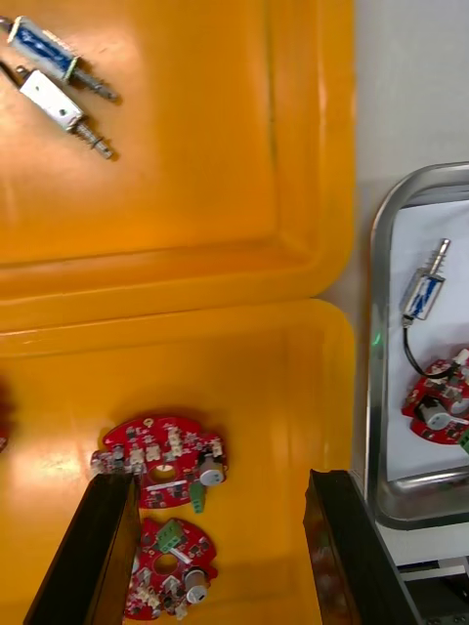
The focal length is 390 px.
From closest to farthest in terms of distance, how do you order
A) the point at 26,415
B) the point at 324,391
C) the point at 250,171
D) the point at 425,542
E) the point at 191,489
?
the point at 324,391
the point at 250,171
the point at 26,415
the point at 191,489
the point at 425,542

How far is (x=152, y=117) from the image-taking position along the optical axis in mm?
211

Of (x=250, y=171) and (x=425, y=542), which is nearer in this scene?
(x=250, y=171)

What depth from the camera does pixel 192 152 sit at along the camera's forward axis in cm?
21.9

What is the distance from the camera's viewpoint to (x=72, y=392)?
0.253 metres

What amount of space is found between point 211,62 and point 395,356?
0.220m

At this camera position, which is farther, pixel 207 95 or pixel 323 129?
pixel 207 95

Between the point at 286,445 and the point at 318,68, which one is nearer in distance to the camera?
the point at 318,68

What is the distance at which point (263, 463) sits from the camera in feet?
0.939

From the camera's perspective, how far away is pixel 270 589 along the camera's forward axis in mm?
327

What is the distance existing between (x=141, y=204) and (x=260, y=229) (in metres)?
0.072

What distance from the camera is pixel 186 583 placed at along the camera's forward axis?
302mm

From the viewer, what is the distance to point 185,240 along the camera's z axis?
0.761ft

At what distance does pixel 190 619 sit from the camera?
32.4 centimetres

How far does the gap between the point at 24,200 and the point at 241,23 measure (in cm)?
15.3

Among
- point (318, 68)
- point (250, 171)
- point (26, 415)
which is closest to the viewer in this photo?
point (318, 68)

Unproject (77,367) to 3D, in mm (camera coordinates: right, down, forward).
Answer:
(-96, 42, 249)

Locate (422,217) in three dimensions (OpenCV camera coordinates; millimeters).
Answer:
(124, -54, 241)

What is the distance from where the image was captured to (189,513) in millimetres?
295

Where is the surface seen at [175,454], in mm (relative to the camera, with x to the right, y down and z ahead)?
(-34, 102, 258)

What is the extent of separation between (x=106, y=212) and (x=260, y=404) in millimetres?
163

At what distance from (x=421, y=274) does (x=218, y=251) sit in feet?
0.437

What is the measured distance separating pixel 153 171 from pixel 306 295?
0.113 m
